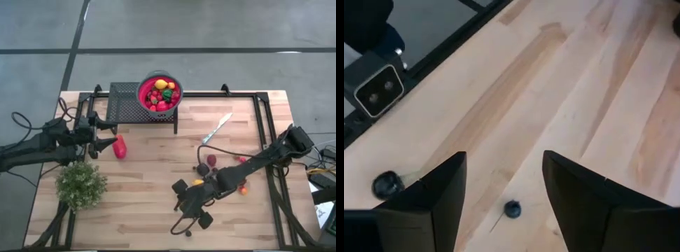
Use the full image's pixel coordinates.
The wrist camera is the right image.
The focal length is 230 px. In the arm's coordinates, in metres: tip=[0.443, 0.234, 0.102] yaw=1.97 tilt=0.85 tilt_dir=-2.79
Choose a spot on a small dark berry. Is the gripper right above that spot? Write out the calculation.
Small dark berry: at (511, 208)
Spot straight below the gripper: (493, 202)
Offset right in the picture ~ 0.016 m
Offset up in the picture ~ -0.007 m
Picture right, in the arm's axes = (cos(yaw), sin(yaw)) = (cos(1.97), sin(1.97)) = (-0.389, 0.921)
Picture up, in the arm's axes = (-sin(yaw), cos(yaw)) = (-0.921, -0.389)
Move = offset right * picture right + offset up * picture up = 0.016 * (-0.389, 0.921) + (-0.007) * (-0.921, -0.389) = (0.000, 0.017) m
Target = tip + move = (0.443, 0.234) + (0.000, 0.017) = (0.443, 0.251) m
Length of the move = sqrt(0.000**2 + 0.017**2) = 0.017 m
Lined up (within 0.02 m)? 0.017 < 0.02, so yes
